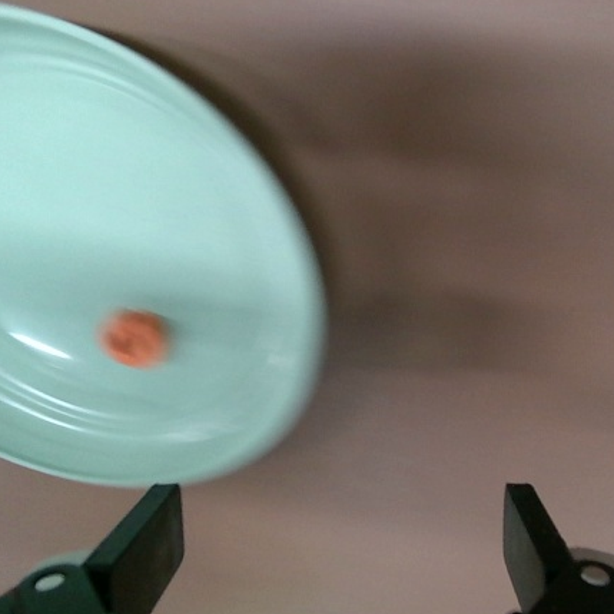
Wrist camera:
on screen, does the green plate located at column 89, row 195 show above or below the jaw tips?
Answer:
above
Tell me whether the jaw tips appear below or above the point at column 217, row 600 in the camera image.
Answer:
above
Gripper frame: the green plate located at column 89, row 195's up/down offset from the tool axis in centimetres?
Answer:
up 9.3
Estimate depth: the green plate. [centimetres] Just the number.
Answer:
20.7
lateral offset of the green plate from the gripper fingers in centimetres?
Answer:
left 9.9
